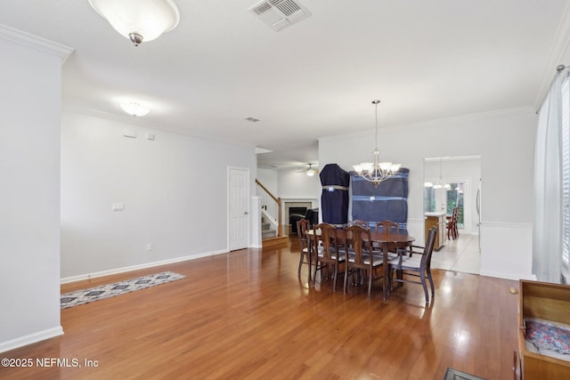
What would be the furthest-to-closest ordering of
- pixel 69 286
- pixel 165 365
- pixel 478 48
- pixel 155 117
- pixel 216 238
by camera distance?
pixel 216 238
pixel 155 117
pixel 69 286
pixel 478 48
pixel 165 365

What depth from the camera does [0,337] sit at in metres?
2.30

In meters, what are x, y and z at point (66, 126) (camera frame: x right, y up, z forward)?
(-3.41, 0.99, 4.27)

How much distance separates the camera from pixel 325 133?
6062mm

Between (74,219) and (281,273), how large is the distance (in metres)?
3.45

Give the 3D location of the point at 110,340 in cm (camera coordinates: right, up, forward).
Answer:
(-163, -141, 256)

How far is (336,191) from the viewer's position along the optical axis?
591 centimetres

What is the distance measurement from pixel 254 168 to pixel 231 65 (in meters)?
4.53

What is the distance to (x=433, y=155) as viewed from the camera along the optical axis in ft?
17.2

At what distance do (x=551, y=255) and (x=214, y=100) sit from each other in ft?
14.4

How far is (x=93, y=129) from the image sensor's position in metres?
4.58

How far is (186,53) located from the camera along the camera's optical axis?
2752 mm

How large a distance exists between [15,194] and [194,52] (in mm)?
2052

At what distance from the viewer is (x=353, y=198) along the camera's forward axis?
5.98 m

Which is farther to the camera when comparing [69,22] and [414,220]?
[414,220]

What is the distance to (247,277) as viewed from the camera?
460 cm

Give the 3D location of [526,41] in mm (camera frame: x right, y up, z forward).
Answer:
(2240, 1378, 2539)

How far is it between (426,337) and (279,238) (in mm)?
5813

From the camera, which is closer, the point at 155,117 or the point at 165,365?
the point at 165,365

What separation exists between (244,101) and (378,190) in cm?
322

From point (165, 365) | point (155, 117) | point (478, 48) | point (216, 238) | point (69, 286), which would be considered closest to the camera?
point (165, 365)

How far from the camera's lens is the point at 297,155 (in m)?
9.12

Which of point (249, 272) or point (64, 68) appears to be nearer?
point (64, 68)
